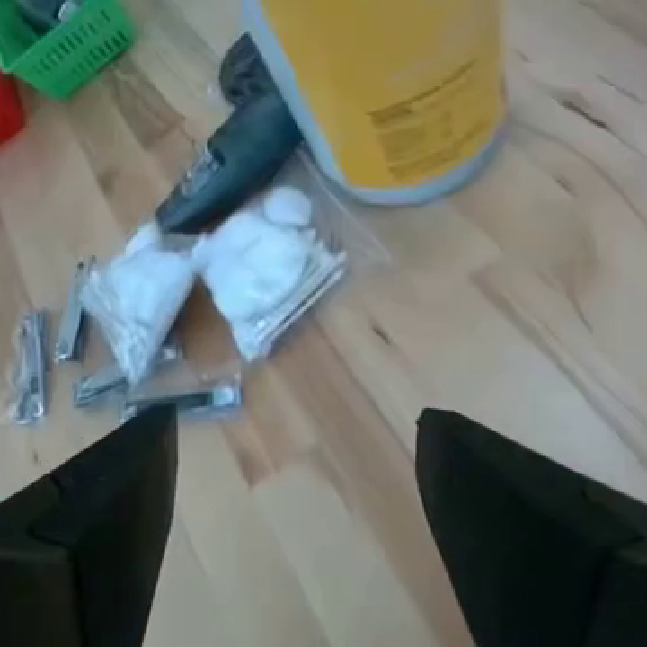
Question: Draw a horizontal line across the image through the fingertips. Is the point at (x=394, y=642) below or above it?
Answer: Below

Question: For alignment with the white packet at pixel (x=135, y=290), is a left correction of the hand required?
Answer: Yes

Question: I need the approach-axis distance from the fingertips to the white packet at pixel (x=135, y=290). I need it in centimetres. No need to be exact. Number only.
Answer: 23

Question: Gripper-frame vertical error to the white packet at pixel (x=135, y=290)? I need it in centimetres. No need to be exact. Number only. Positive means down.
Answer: 4

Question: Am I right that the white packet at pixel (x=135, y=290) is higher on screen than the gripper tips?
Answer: Yes

